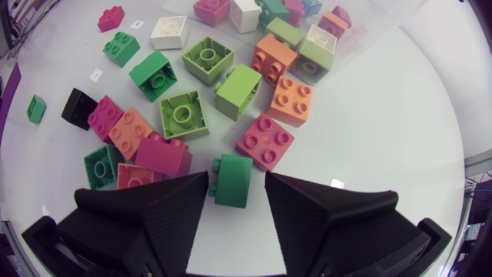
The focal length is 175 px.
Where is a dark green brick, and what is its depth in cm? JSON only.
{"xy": [233, 179], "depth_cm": 10.2}
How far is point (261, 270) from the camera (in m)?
0.111
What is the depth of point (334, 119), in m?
0.153
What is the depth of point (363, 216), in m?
0.045
